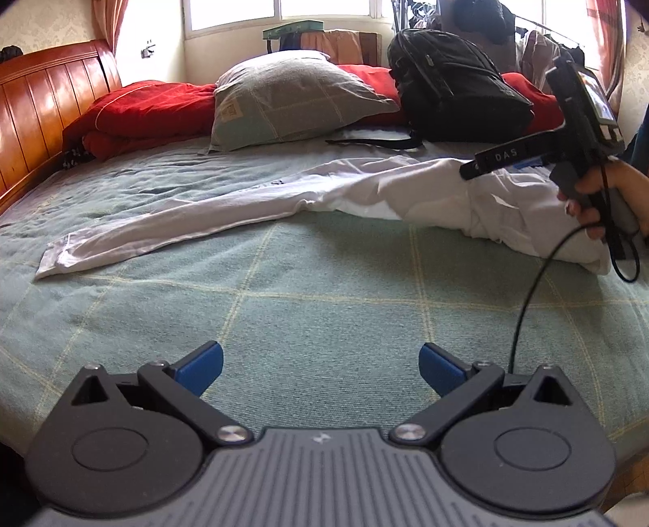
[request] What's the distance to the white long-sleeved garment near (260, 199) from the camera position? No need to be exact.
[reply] 36 centimetres
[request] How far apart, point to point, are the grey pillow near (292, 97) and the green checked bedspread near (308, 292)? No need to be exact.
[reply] 56 centimetres
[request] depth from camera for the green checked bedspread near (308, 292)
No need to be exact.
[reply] 26 centimetres
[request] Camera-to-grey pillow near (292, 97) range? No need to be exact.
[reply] 62 centimetres
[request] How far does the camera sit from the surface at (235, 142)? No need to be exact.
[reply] 63 centimetres
